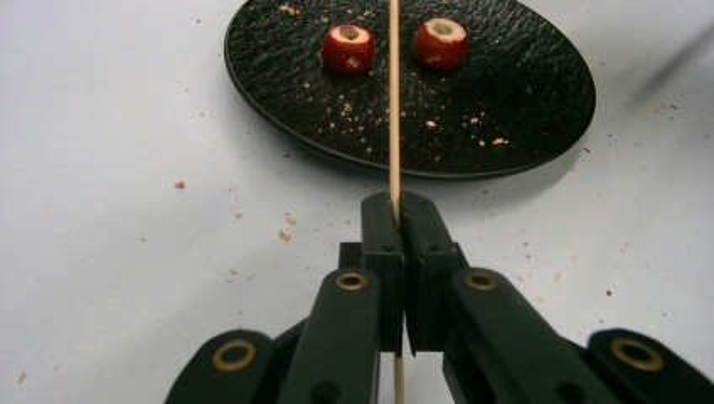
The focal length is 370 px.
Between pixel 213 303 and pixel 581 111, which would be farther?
pixel 581 111

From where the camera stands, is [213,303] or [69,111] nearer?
[213,303]

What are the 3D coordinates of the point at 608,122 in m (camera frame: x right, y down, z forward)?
(0.153, -0.049, 0.221)

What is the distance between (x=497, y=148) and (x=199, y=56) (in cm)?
18.2

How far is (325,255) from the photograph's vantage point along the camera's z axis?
0.491 ft

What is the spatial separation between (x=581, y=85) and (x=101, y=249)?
250 mm

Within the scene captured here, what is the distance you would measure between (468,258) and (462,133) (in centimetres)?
6.5

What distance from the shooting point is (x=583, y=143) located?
8.12 inches

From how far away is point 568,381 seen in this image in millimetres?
48

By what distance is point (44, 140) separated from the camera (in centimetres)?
17.3

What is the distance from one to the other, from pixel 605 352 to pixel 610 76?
0.264m

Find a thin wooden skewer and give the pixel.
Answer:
[396, 101]

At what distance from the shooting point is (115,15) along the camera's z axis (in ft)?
0.790

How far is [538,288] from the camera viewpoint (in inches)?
5.87

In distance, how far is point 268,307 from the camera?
0.442ft

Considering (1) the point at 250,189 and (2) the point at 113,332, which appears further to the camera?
(1) the point at 250,189

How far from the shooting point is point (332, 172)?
17.7 centimetres

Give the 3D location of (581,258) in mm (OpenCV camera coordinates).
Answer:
(99, 25, 160)
